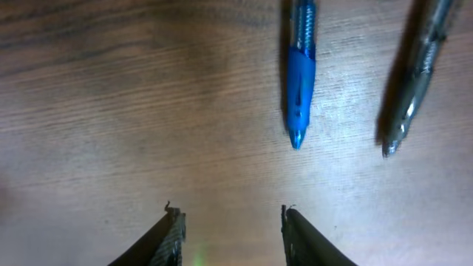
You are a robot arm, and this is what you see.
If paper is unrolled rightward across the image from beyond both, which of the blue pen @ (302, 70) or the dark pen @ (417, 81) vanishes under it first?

the blue pen

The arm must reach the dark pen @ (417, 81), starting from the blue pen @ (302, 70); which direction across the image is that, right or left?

right

